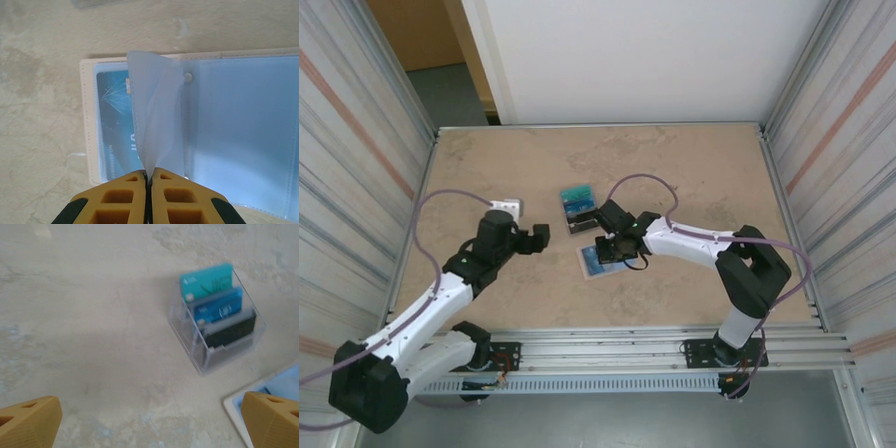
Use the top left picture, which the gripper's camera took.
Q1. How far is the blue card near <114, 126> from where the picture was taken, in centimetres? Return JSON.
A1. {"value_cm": 14.4}

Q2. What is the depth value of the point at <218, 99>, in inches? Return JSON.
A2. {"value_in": 4.7}

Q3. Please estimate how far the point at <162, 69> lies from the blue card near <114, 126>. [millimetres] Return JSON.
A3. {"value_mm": 57}

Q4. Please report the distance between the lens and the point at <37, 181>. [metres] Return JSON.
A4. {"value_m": 0.184}

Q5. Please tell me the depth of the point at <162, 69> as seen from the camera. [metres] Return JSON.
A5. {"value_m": 0.124}

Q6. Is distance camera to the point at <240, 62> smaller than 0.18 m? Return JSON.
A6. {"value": true}

